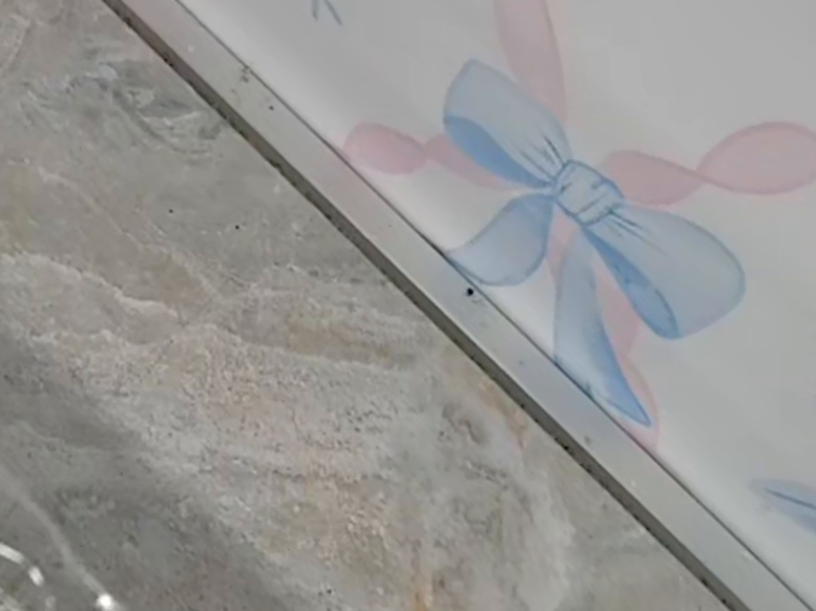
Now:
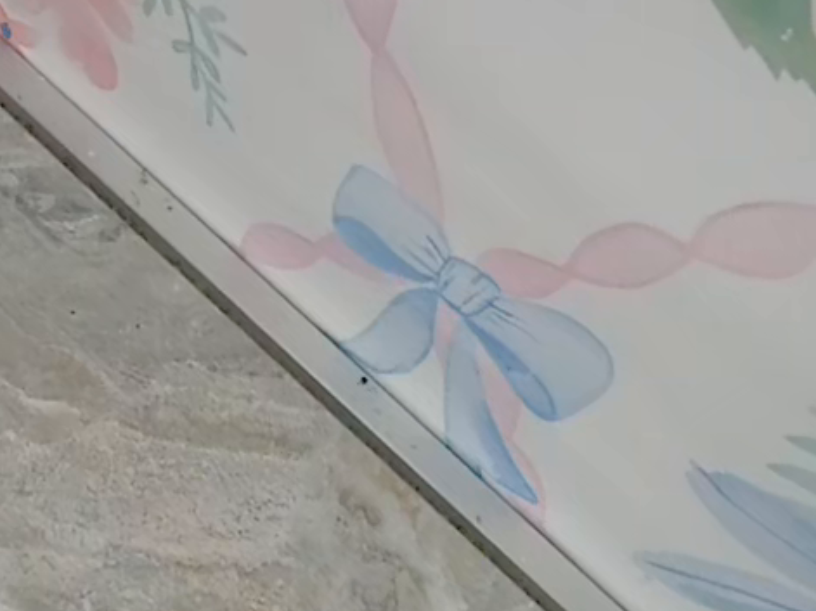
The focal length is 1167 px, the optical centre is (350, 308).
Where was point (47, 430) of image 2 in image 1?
[146, 330]
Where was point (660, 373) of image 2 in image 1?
[796, 288]
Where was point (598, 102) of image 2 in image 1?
out of view
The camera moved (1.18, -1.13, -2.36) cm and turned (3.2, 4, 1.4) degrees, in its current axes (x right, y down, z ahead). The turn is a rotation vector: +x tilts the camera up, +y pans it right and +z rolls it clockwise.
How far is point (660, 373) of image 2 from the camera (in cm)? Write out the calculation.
Match in image 1: (796, 288)
Lens distortion: small
Without the rotation = (796, 288) rotated by (-3.2, -4, -1.4) degrees = (705, 343)
Parallax in x = 705 - 660 = 45 px
Pixels from centre = 705 - 350 = 355 px
Depth = (focal length × move right - pixels from centre × move ahead) / parallax = (1167 × 1.18 - 355 × (-2.36)) / 45 = (1377.06 - (-837.8)) / 45 = 2214.86 / 45 = 49.2 cm
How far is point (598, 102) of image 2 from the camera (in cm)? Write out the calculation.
Match in image 1: out of view, so can't triangulate
Estimated depth ≈ 43.0 cm
